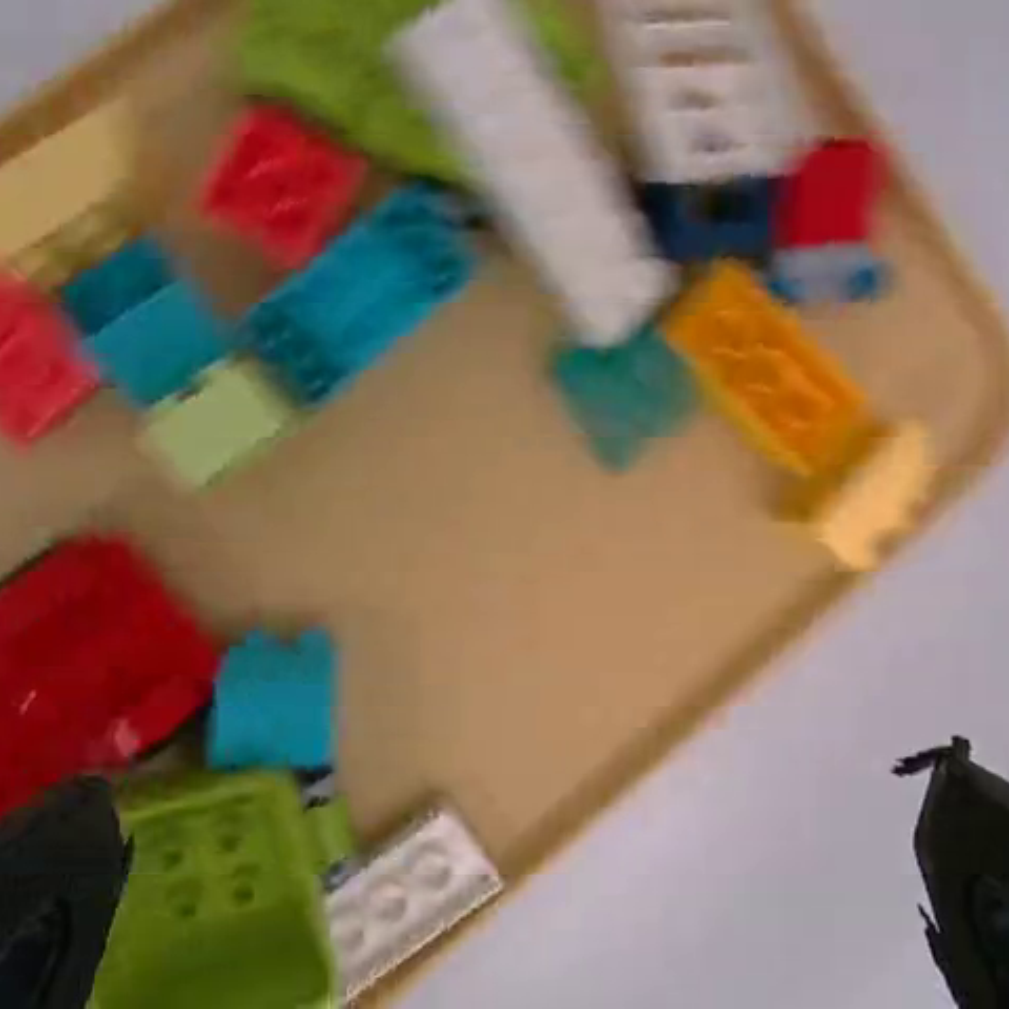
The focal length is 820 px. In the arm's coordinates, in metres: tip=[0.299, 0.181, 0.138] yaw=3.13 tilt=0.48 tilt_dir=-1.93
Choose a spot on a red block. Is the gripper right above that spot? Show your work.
Red block: at (80, 667)
Where the gripper would land: (426, 619)
Error right in the image ≈ -0.094 m
Error up in the image ≈ -0.006 m
Image right, in the arm's axes = (cos(yaw), sin(yaw)) = (cos(3.13), sin(3.13)) = (-1.000, 0.012)
Image up, in the arm's axes = (-sin(yaw), cos(yaw)) = (-0.012, -1.000)
Move = error right × image right + error up × image up = -0.094 × (-1.000, 0.012) + (-0.006) × (-0.012, -1.000) = (0.094, 0.005) m
Goal = tip + move = (0.299, 0.181) + (0.094, 0.005) = (0.393, 0.186) m
Distance to move = √(0.094² + 0.005²) = 0.094 m
Lined up (within 0.02 m)? 0.094 ≥ 0.02, so no
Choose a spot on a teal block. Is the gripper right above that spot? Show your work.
Teal block: at (627, 394)
Where the gripper would land: (426, 619)
Error right in the image ≈ 0.062 m
Error up in the image ≈ 0.071 m
Image right, in the arm's axes = (cos(yaw), sin(yaw)) = (cos(3.13), sin(3.13)) = (-1.000, 0.012)
Image up, in the arm's axes = (-sin(yaw), cos(yaw)) = (-0.012, -1.000)
Move = error right × image right + error up × image up = 0.062 × (-1.000, 0.012) + 0.071 × (-0.012, -1.000) = (-0.063, -0.070) m
Goal = tip + move = (0.299, 0.181) + (-0.063, -0.070) = (0.236, 0.111) m
Distance to move = √((-0.063)² + (-0.070)²) = 0.094 m
Lined up (within 0.02 m)? 0.094 ≥ 0.02, so no
